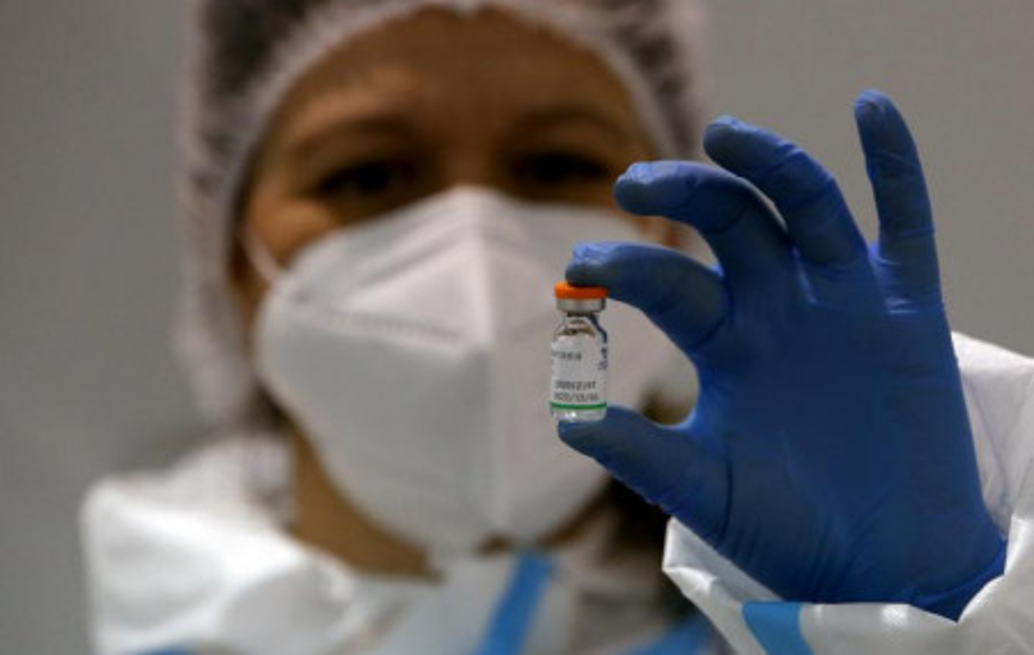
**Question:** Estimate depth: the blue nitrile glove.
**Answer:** 43.8 centimetres

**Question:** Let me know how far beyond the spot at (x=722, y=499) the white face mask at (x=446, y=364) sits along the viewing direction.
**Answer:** 19.2 centimetres

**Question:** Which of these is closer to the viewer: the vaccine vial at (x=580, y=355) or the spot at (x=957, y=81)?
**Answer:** the vaccine vial at (x=580, y=355)

